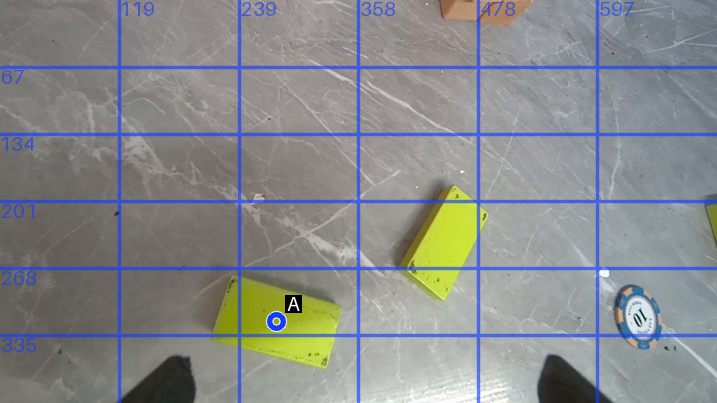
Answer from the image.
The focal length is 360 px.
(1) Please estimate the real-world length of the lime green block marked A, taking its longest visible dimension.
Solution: approximately 6.0 cm
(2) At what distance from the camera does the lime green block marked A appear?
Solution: approximately 18.6 cm
